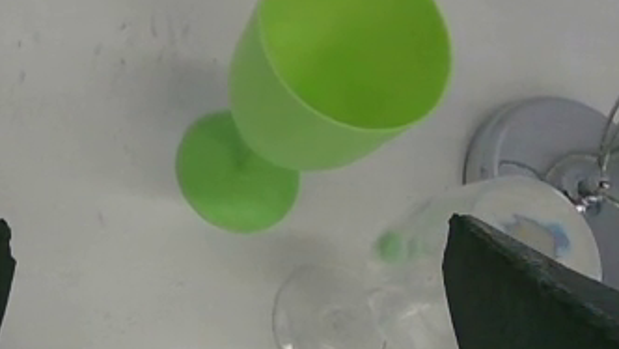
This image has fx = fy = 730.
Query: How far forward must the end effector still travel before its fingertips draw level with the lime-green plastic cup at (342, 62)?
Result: 17.3 cm
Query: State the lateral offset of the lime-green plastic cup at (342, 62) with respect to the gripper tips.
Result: 5.2 cm to the right
